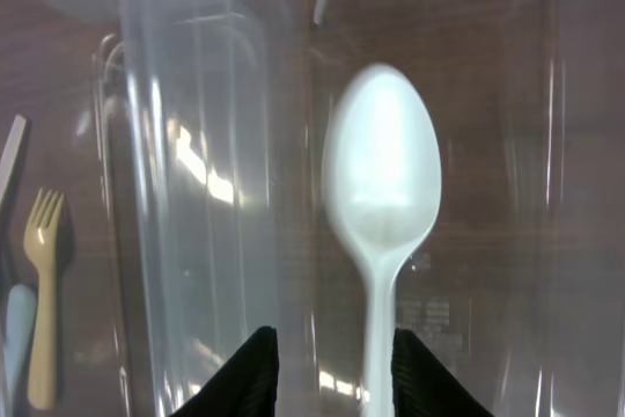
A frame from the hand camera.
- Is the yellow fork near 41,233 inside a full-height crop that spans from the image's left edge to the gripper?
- yes
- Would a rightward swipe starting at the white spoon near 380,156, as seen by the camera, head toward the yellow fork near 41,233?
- no
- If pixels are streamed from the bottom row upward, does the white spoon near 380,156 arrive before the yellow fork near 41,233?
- no
